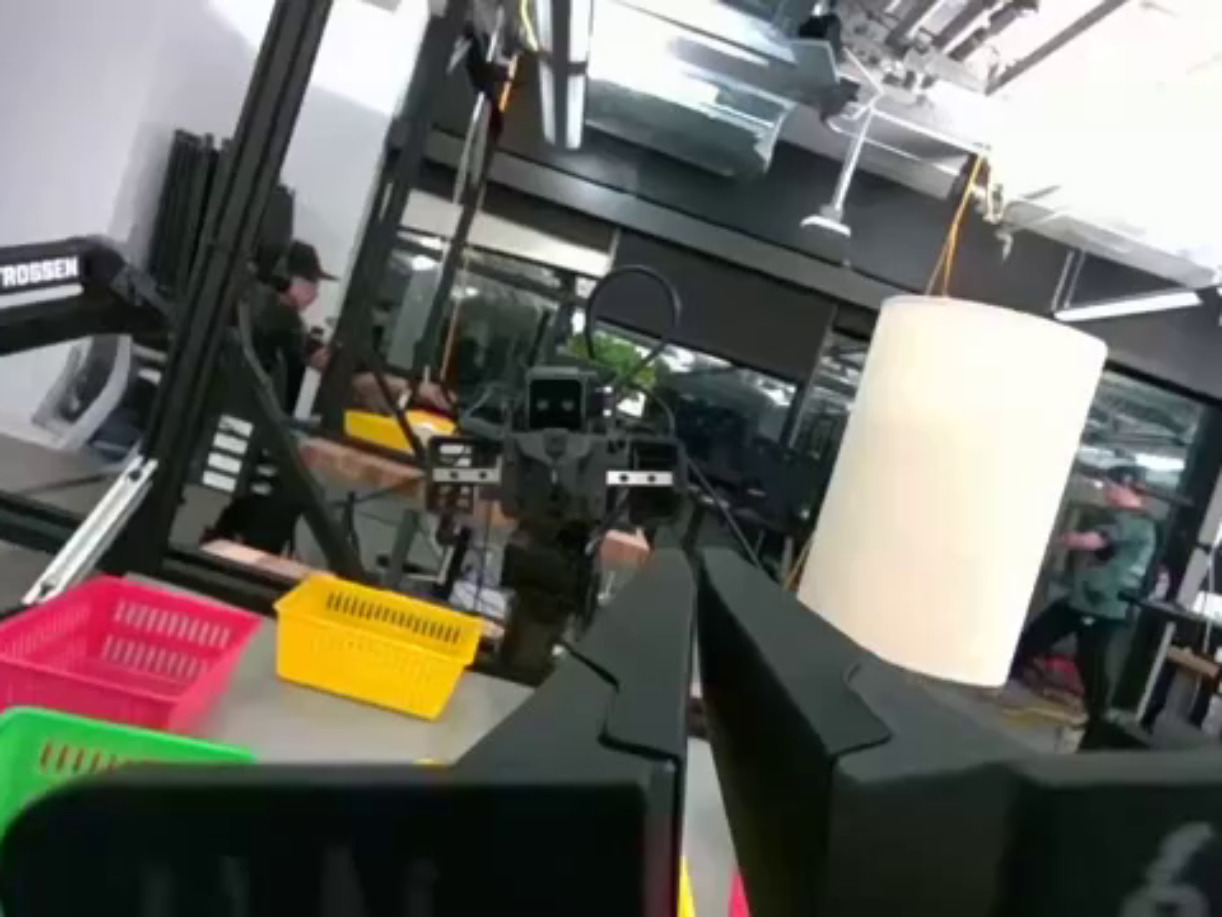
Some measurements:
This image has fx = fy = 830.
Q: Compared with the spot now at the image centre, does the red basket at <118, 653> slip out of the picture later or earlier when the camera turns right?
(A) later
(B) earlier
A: B
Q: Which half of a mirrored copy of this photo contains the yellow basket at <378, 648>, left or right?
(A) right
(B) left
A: A
